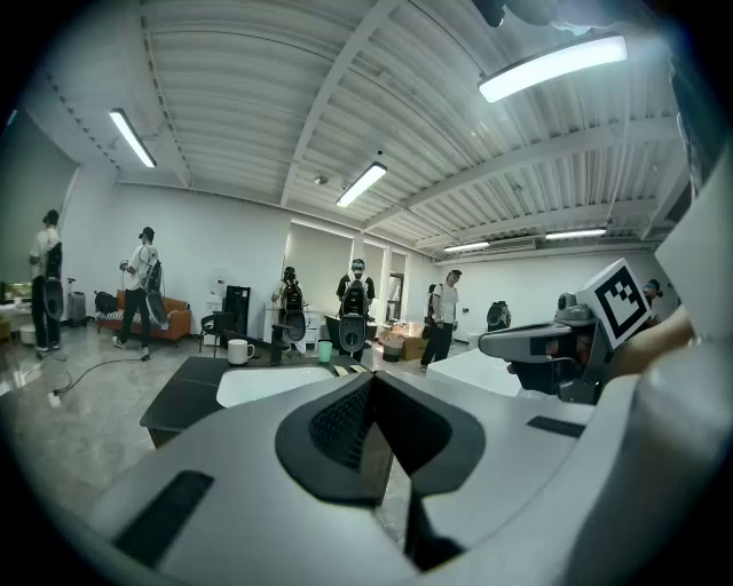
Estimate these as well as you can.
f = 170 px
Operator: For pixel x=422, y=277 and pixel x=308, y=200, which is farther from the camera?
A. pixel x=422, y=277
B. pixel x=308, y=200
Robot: A.
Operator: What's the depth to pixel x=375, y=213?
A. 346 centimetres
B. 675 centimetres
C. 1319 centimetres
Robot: A.
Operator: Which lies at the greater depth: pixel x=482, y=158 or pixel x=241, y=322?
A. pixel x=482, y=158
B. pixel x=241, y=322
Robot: B.
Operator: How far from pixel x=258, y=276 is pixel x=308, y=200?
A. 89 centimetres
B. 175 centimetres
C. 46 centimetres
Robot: B.
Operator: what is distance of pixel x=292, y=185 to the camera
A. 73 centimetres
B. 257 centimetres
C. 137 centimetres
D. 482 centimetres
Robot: B.
